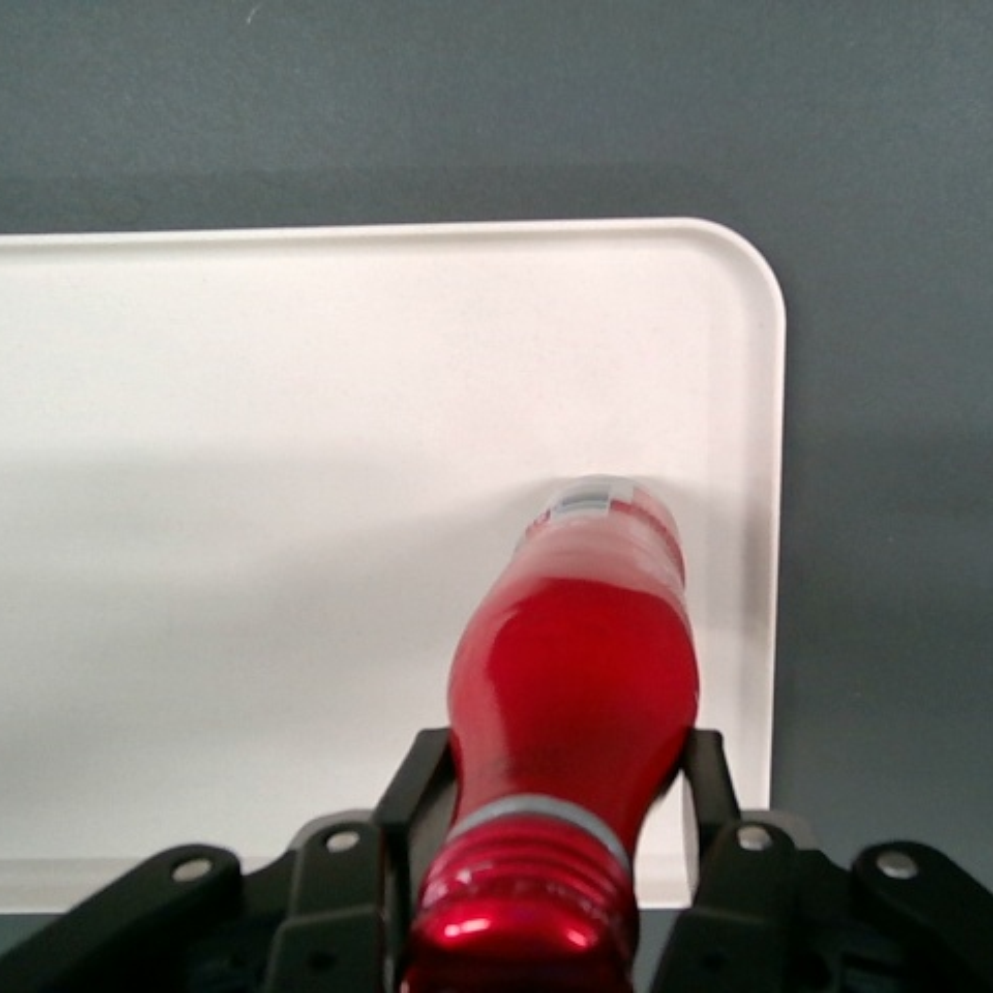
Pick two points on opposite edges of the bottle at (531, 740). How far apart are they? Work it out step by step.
Actual size ≈ 4.0 cm
Edge pixels: (450, 728), (677, 762)
Size in pixels = √((677 - 450)² + (762 - 728)²) = 230 px
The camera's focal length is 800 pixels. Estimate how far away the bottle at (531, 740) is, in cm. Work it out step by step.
Depth = focal length × actual size / size in pixels = 800 × 4.0 / 230 = 13.9 cm
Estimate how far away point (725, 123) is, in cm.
26.3
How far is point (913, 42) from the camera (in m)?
0.256
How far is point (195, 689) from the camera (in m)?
0.314
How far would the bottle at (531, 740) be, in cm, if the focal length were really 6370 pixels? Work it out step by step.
Depth = focal length × actual size / size in pixels = 6370 × 4.0 / 230 = 110.8 cm
